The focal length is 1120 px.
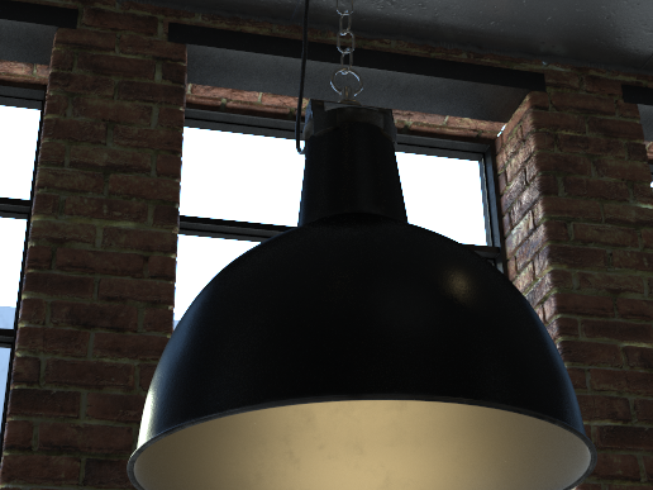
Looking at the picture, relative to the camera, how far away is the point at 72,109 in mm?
2561

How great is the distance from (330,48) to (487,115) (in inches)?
19.4

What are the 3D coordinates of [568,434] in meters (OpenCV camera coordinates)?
(0.29, 0.22, 1.33)

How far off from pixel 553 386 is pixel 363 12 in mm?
1806

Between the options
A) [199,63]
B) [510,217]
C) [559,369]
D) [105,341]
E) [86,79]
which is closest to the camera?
[559,369]

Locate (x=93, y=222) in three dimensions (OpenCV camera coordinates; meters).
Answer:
(-0.51, -0.05, 2.45)

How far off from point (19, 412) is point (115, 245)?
423 millimetres

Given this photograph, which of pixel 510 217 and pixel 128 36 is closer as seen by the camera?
pixel 128 36

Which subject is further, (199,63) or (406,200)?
(406,200)

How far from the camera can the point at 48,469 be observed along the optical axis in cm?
217

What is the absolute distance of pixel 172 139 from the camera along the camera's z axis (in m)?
2.58

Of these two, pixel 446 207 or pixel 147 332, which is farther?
pixel 446 207

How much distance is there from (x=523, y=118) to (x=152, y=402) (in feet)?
6.39

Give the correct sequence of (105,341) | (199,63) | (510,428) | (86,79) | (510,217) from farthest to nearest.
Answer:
(510,217), (199,63), (86,79), (105,341), (510,428)

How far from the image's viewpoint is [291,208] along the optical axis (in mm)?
2919

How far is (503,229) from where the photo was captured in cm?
300

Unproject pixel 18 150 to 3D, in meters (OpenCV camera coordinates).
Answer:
(-0.78, -0.24, 2.80)

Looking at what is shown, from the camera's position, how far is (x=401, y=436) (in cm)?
154

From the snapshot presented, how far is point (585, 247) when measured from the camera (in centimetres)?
273

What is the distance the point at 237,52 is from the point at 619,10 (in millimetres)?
972

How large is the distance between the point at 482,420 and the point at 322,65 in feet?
4.94

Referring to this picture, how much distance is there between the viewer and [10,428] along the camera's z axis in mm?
2193

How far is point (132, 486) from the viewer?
2194mm
